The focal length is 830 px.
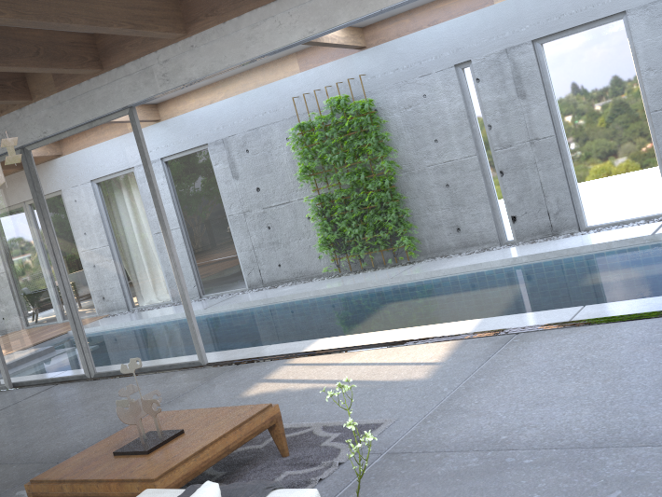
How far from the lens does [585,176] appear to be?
10.2m

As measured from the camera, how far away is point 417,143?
11306 millimetres

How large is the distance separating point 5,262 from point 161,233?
2692mm

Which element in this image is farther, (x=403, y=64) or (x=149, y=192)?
(x=403, y=64)

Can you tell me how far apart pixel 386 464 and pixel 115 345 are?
547 cm

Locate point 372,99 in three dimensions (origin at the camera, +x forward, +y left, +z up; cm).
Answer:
(1137, -58, 207)

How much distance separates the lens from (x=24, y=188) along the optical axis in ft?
31.4

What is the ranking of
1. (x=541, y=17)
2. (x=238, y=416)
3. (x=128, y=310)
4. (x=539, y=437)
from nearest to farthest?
(x=539, y=437)
(x=238, y=416)
(x=128, y=310)
(x=541, y=17)

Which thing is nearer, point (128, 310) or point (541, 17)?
point (128, 310)

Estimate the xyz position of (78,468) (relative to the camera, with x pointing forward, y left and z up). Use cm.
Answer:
(486, 145, -126)

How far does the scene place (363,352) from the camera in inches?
286

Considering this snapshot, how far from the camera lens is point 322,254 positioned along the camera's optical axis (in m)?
12.4

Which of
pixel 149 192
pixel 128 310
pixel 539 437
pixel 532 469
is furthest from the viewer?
pixel 128 310

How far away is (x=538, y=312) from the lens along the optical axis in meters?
6.95

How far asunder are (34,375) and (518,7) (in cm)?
747

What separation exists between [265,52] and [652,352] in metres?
4.01

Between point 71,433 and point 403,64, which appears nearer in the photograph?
point 71,433

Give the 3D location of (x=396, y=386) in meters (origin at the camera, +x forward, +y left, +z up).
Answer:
(5.97, -0.47, -0.99)

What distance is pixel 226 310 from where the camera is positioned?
41.4 feet

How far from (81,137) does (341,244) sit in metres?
4.50

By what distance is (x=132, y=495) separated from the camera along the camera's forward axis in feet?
14.4

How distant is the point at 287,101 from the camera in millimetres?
12319

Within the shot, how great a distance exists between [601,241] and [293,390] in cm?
448
